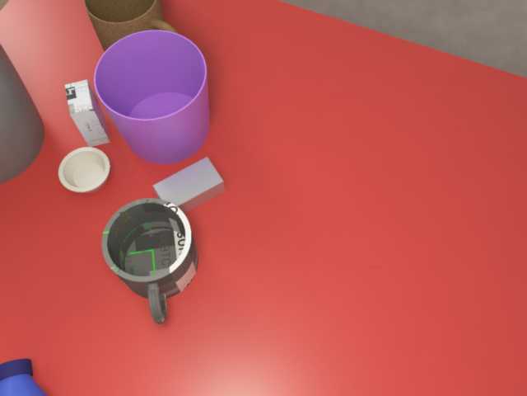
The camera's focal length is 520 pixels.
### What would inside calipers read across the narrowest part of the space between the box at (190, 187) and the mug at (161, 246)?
6 millimetres

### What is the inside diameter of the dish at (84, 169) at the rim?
45 millimetres

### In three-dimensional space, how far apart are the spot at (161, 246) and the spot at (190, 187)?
67 millimetres

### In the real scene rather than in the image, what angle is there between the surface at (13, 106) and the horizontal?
88°

